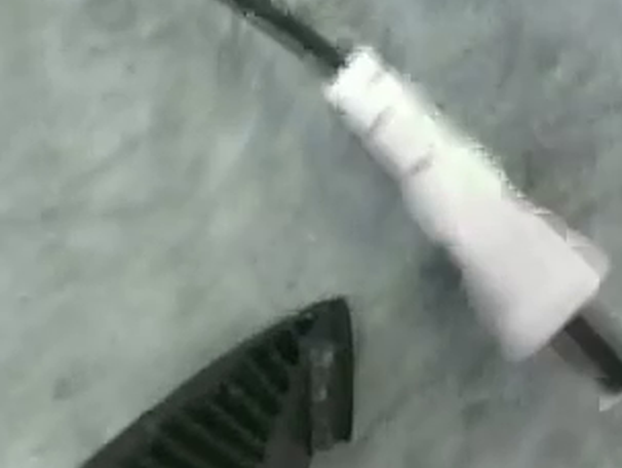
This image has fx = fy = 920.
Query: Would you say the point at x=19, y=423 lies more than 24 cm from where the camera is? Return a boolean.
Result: False
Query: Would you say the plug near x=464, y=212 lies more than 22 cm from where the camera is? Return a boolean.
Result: False
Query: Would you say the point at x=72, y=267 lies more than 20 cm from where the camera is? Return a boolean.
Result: False
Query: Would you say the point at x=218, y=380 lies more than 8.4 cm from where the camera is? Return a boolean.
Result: True
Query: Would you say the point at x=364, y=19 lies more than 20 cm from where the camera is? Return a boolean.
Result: False
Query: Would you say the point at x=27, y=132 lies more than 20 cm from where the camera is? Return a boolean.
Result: False
